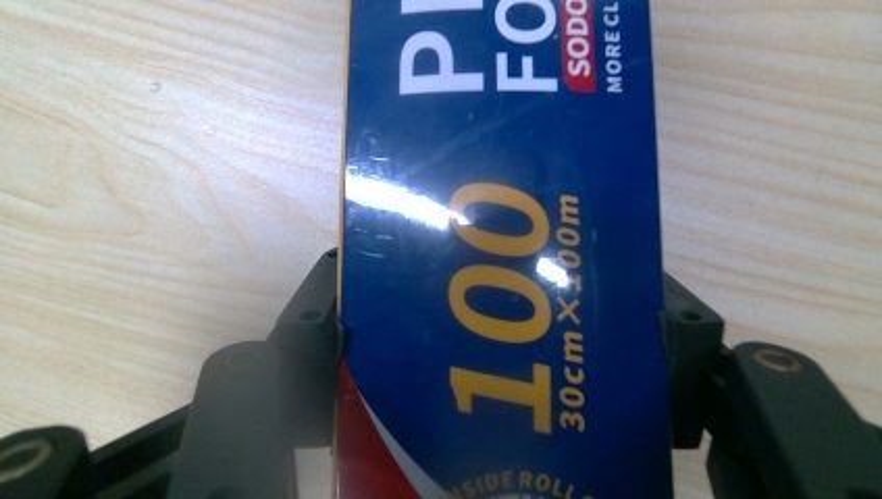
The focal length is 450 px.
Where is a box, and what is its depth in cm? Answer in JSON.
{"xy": [504, 402], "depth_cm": 6.7}
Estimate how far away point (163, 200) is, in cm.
14.4
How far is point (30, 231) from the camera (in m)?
0.147
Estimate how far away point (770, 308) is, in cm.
12.8
